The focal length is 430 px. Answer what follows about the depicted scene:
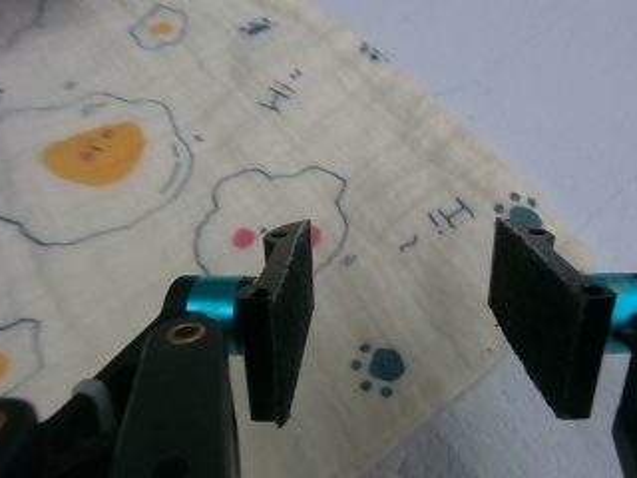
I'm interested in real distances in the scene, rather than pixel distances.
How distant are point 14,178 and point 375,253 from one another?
14.6 cm

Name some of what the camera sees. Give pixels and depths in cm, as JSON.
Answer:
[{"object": "mat", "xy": [444, 172], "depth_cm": 15.5}]

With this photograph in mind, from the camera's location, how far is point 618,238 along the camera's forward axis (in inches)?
5.28

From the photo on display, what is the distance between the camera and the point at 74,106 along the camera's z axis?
0.20 meters

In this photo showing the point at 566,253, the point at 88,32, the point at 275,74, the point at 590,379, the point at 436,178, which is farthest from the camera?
the point at 88,32

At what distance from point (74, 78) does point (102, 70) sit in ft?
0.04

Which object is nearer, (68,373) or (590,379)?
(590,379)

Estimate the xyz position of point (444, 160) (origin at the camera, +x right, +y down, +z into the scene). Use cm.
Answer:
(4.7, -2.9, 15.8)

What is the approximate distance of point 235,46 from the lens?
203 mm

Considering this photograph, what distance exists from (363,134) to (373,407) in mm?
100

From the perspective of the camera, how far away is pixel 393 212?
0.15 meters

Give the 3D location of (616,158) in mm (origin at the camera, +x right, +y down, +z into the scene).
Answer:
(109, -30, 148)

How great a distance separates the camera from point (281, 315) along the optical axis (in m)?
0.07

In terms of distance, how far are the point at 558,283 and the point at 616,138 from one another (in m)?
0.12

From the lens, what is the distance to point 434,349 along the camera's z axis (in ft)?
0.42

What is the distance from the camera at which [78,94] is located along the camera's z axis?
0.656 ft

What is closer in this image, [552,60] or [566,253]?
[566,253]

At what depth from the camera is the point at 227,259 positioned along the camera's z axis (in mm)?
151
